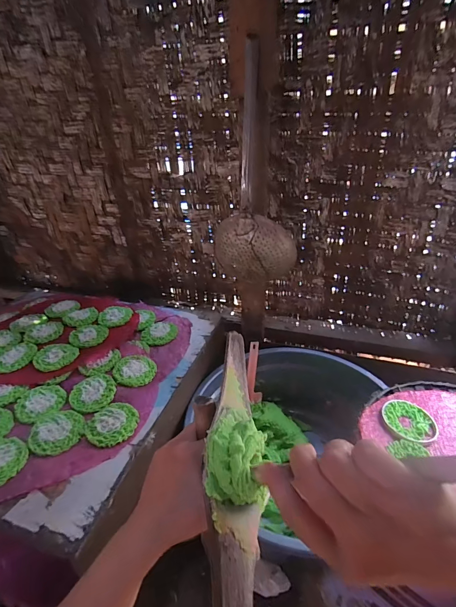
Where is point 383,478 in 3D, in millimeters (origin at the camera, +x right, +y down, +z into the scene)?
(86, 97, 179)

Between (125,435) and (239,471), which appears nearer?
(239,471)

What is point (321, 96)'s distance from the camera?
68.0cm

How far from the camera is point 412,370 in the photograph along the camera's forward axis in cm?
78.4

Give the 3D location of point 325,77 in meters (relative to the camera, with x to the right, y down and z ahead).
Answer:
(0.200, -0.466, 0.664)

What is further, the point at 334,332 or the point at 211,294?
the point at 211,294

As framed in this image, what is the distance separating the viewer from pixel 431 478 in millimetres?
175

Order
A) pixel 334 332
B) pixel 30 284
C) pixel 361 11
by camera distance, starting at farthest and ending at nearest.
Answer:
pixel 30 284 → pixel 334 332 → pixel 361 11

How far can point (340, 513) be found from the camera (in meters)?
0.183

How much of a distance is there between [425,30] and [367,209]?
12.87 inches

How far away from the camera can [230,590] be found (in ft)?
0.700

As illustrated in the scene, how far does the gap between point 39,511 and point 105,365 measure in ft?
0.869

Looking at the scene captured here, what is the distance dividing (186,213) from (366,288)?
0.525 metres

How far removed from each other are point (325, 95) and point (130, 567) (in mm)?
819

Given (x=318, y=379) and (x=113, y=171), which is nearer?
(x=318, y=379)

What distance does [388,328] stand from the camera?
877 millimetres

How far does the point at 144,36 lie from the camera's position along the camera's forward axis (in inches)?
27.46

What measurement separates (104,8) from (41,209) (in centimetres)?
57.0

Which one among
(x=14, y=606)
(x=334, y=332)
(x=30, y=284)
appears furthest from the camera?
(x=30, y=284)

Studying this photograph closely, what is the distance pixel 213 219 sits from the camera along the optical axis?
87.6 centimetres

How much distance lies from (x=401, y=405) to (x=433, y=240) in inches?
15.55

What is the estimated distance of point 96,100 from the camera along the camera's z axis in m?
0.804

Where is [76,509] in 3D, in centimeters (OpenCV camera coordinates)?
(-19.3, 26.1, 40.9)
